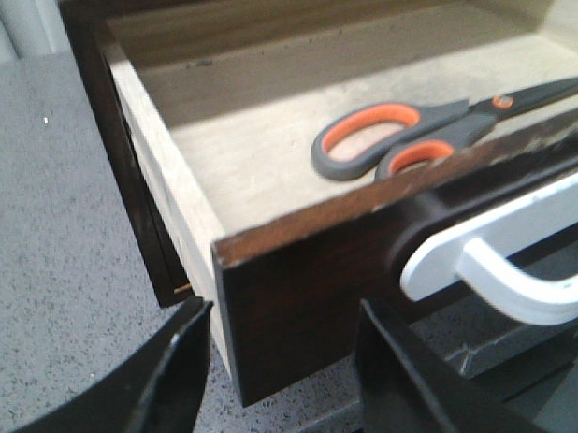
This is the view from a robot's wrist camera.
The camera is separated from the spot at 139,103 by 7.2 in.
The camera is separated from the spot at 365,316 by 4.3 in.
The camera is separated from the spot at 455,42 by 13.8 in.
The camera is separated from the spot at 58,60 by 24.9 in.
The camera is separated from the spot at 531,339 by 12.8 in.
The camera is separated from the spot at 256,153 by 10.3 in.
